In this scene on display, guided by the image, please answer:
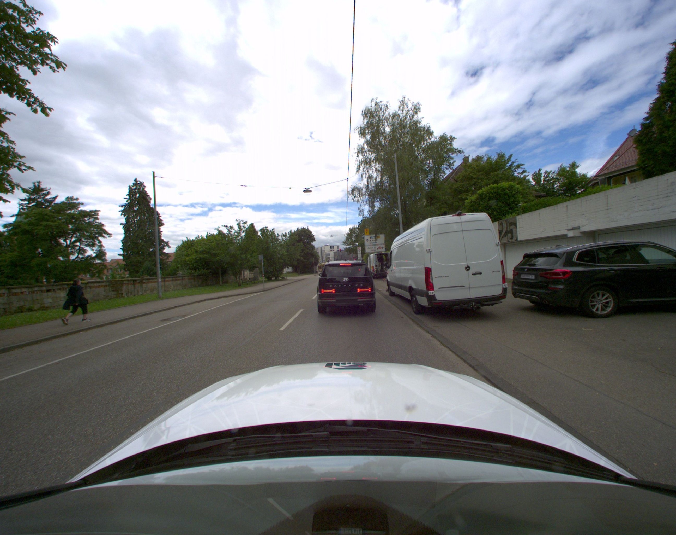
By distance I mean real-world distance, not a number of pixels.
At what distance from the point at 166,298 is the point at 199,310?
23.5 ft

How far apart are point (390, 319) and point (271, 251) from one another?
95.4ft

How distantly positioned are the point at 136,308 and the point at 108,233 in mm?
41912

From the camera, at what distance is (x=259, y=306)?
10.5 metres

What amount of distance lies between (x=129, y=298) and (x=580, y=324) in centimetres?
2224

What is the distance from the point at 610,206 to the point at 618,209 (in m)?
0.25

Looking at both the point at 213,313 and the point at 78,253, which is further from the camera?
the point at 78,253

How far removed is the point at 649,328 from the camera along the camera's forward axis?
454 cm

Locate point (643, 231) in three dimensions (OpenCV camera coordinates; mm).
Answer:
(9897, -1123, 8313)

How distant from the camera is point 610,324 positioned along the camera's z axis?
16.2 ft

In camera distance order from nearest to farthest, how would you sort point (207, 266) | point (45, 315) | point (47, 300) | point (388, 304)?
point (388, 304) < point (45, 315) < point (47, 300) < point (207, 266)

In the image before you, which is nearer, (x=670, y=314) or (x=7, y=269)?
(x=670, y=314)

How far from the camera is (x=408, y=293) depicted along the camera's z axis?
26.7 feet

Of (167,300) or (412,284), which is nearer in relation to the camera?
(412,284)

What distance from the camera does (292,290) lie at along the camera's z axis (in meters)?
17.7

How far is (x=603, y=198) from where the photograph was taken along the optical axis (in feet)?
29.4

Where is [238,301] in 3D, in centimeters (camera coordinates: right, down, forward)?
(-564, 190, 1367)

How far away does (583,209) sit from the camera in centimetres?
974

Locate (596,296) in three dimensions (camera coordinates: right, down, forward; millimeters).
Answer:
(5635, 661, 5614)

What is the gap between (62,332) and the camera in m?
7.70

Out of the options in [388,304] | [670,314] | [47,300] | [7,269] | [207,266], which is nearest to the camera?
[670,314]

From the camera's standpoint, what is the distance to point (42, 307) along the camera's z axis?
12.6 m

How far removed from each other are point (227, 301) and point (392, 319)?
10.7 meters
